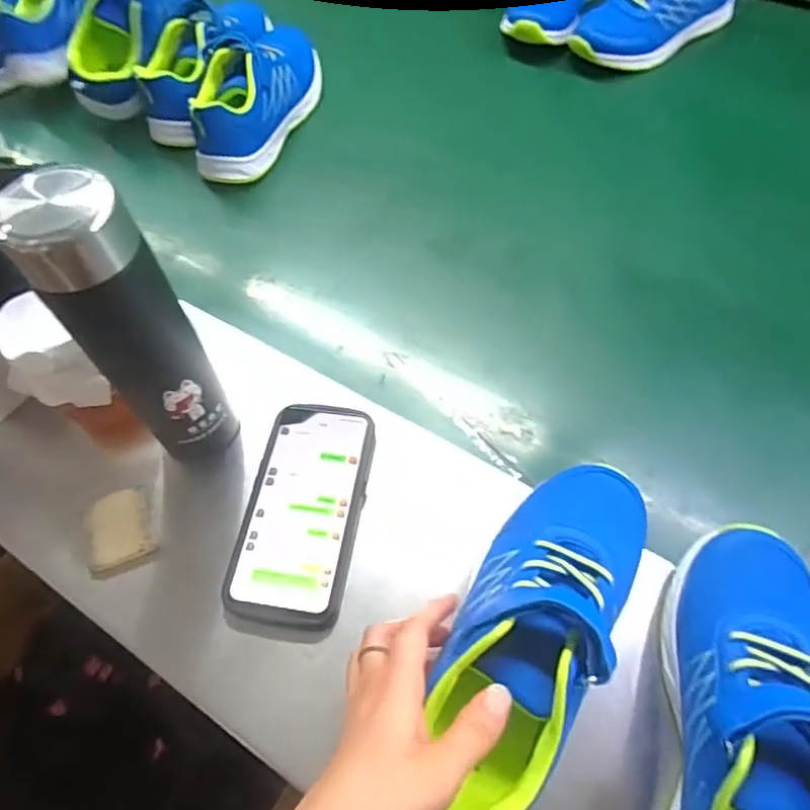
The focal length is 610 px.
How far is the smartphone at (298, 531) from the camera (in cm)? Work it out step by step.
Opposite edges: (324, 406), (275, 625)
Real span across the view ≈ 16.3 cm
Apparent span = √((324 - 275)² + (625 - 406)²) = 224 px
Distance = focal length × real span / apparent span = 610 × 16.3 / 224 = 44.4 cm
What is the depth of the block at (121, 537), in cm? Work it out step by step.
Opposite edges: (121, 489), (120, 569)
Real span across the view ≈ 5.7 cm
Apparent span = √((121 - 120)² + (569 - 489)²) = 80 px
Distance = focal length × real span / apparent span = 610 × 5.7 / 80 = 43.5 cm
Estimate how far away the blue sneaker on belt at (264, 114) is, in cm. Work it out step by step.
Opposite edges: (302, 32), (198, 172)
Real span across the view ≈ 19.5 cm
Apparent span = √((302 - 198)² + (172 - 32)²) = 174 px
Distance = focal length × real span / apparent span = 610 × 19.5 / 174 = 68.4 cm
